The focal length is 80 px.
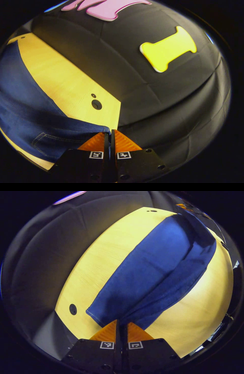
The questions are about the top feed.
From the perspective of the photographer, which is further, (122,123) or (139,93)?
(122,123)

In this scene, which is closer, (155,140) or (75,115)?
(75,115)

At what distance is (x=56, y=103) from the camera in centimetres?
19.1

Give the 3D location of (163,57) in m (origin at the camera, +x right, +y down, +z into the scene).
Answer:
(0.172, -0.150, 0.264)

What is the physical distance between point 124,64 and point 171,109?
0.407 meters

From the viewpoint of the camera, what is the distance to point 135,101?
1.487ft

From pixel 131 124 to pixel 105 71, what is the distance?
0.454m

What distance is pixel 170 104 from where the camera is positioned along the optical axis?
432 mm

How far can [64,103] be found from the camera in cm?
21.7

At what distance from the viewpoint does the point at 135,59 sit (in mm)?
298

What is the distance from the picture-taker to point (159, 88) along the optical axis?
374 mm

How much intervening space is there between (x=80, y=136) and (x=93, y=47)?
1.154 ft

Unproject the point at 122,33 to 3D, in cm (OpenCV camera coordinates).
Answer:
(1.5, -23.8, 22.4)

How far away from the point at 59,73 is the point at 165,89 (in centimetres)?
50.7

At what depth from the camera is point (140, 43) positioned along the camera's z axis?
24.5 centimetres

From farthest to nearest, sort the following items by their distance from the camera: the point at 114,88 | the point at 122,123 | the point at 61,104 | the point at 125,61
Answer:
1. the point at 122,123
2. the point at 114,88
3. the point at 125,61
4. the point at 61,104

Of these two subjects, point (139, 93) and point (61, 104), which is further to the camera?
point (139, 93)

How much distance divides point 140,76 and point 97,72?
0.201 metres

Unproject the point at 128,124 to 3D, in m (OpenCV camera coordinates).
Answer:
(0.057, 0.279, 0.573)

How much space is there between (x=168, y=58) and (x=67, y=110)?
0.430 metres

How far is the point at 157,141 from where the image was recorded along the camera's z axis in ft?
1.242

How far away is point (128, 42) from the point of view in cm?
24.7

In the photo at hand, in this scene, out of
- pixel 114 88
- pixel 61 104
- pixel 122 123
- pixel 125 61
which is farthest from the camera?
pixel 122 123
